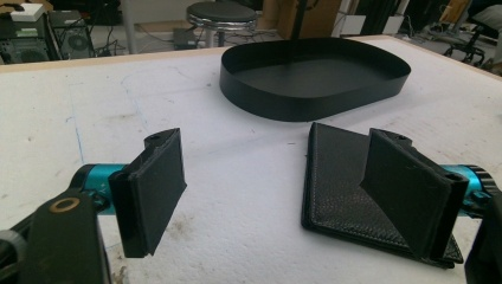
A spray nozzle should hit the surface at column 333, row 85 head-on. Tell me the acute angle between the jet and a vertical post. Around 0 deg.
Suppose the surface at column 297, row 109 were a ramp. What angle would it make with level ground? Around 86 deg.
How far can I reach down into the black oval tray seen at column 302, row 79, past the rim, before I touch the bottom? Around 28 mm.
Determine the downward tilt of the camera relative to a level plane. Around 38 deg.
